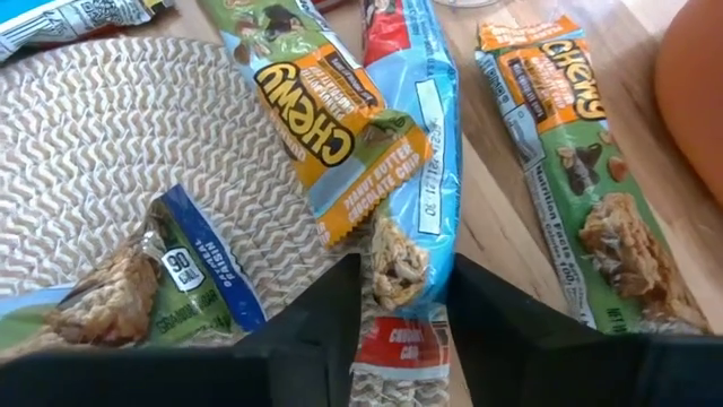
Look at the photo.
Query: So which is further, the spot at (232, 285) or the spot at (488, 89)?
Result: The spot at (488, 89)
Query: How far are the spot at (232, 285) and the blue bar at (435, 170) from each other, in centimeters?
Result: Around 6.1 cm
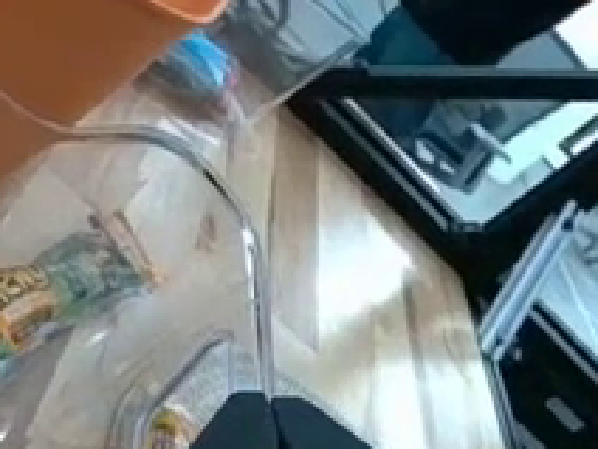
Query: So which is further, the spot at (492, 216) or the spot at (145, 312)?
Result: The spot at (492, 216)
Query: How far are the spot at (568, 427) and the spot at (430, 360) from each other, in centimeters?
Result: Around 32.6 cm
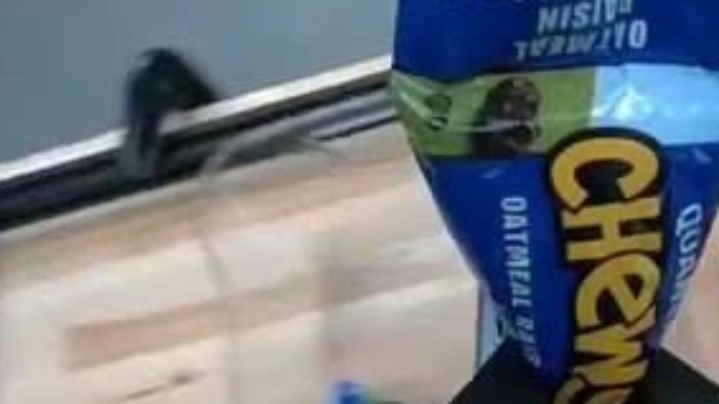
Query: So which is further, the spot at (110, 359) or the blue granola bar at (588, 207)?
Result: The spot at (110, 359)
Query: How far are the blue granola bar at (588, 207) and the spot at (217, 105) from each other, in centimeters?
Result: Around 39.8 cm
